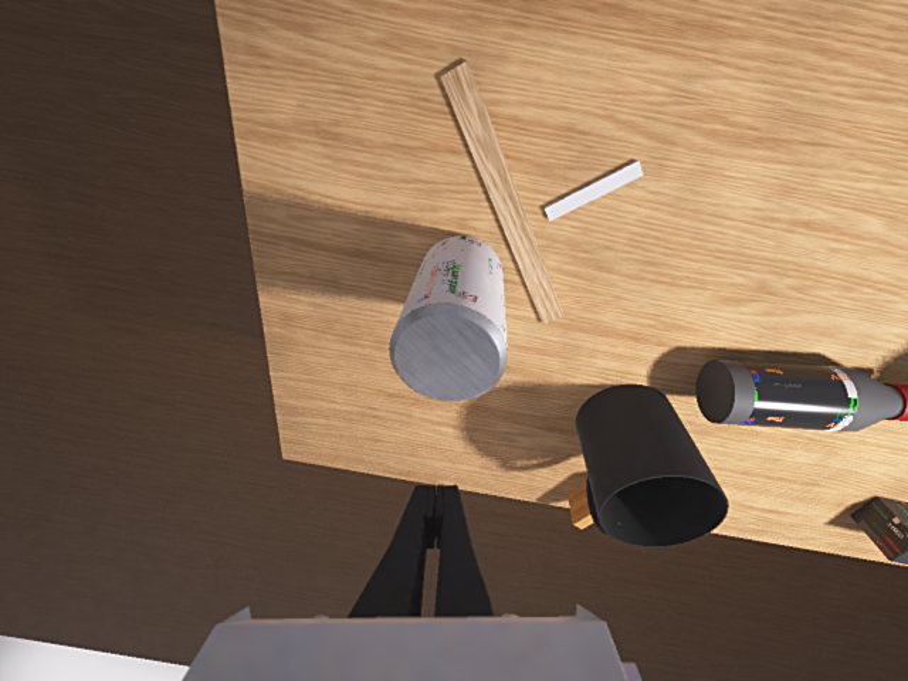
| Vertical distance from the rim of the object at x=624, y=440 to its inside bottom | 3.7 inches |
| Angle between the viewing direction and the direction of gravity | 33 degrees |
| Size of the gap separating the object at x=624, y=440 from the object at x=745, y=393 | 0.7 inches |
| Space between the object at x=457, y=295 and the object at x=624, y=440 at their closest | 5.6 inches |
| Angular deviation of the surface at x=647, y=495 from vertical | 0 degrees |
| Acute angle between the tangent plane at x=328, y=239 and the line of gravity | 90 degrees |
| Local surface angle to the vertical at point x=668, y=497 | 0 degrees |
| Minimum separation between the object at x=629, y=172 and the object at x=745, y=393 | 6.6 inches |
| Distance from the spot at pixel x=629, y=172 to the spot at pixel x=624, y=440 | 7.9 inches |
